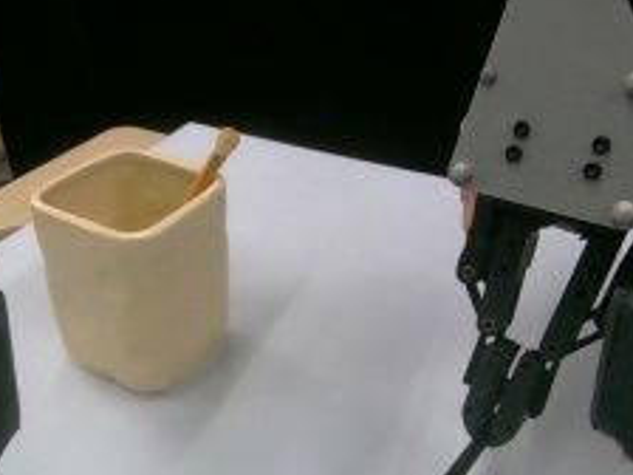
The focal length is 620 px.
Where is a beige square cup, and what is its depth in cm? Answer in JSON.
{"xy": [134, 272], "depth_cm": 29.6}
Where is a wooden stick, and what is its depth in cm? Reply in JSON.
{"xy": [213, 162], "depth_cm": 32.3}
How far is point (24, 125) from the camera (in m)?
1.409
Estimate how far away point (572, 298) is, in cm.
22.5
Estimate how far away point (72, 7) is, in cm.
132.7
